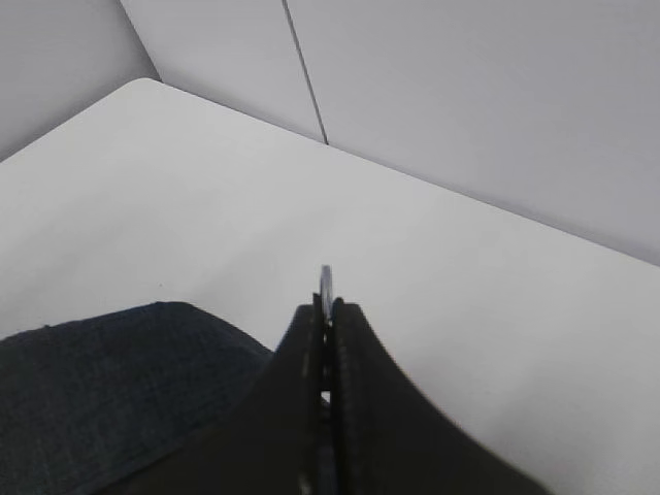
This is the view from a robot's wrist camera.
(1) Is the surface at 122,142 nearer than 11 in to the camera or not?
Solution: no
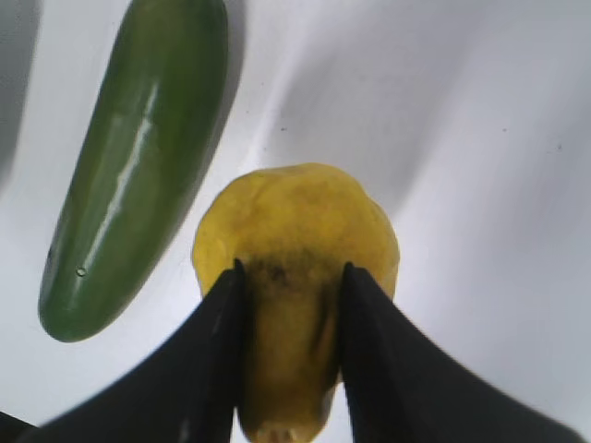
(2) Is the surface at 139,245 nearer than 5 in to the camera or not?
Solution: no
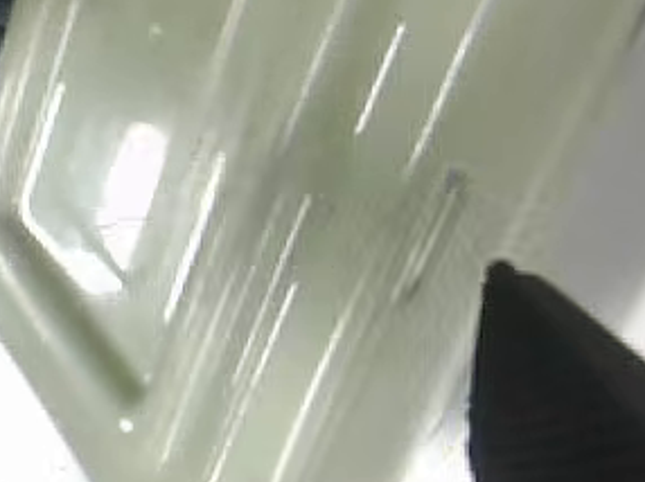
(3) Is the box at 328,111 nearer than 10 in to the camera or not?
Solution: yes
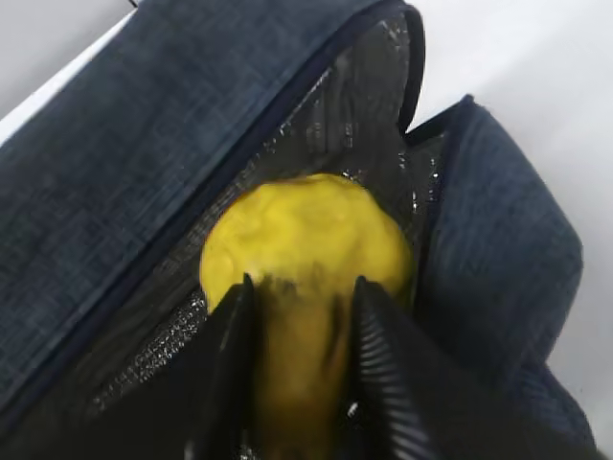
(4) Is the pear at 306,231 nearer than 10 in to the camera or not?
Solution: yes
